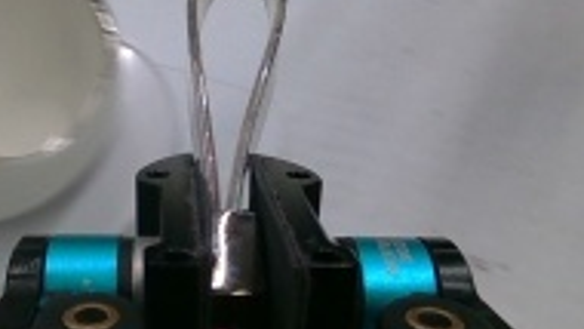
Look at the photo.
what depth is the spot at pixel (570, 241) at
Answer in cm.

Roughly 31.6 centimeters.

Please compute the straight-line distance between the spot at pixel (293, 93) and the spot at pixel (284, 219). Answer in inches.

Roughly 11.0 inches.

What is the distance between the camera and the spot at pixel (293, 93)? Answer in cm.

Roughly 36.4 centimeters.

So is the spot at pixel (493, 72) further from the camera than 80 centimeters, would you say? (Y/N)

N.

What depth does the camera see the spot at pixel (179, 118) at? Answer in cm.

Roughly 34.1 centimeters.

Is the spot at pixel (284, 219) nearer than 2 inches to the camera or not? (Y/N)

N.

